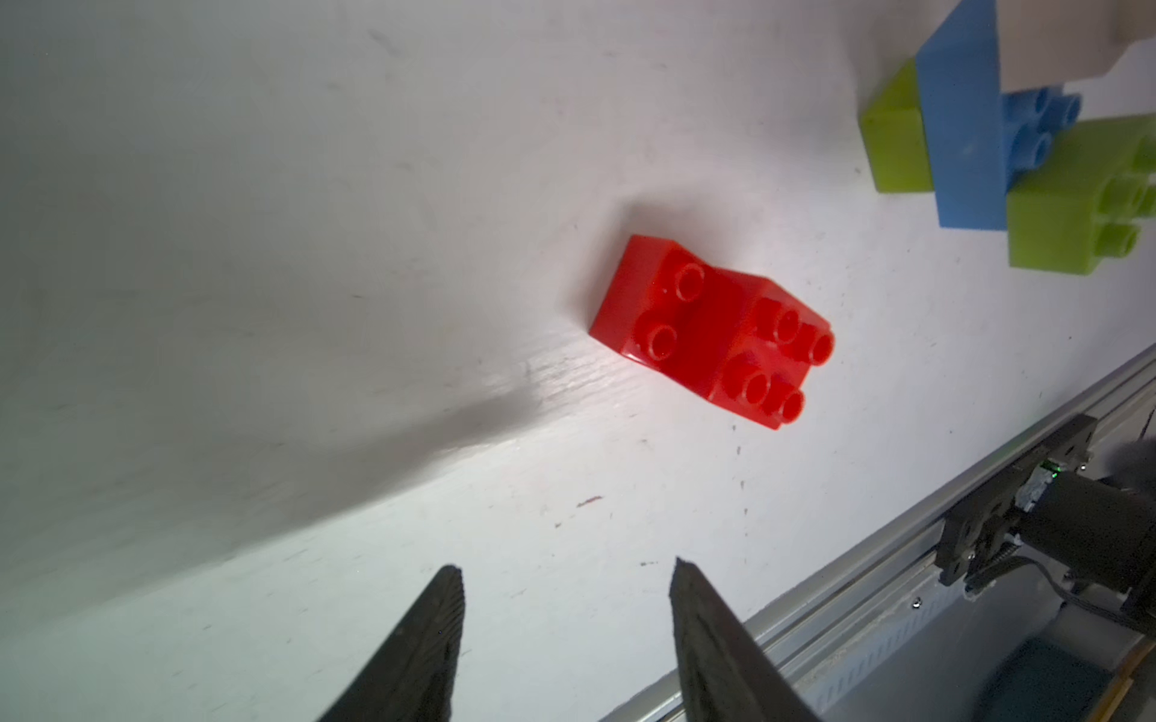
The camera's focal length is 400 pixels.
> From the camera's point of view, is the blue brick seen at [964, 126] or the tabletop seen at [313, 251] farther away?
blue brick
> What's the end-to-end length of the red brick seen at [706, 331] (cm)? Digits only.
6.1
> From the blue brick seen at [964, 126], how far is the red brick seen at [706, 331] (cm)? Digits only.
10.1
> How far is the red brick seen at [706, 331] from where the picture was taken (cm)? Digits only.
10.7
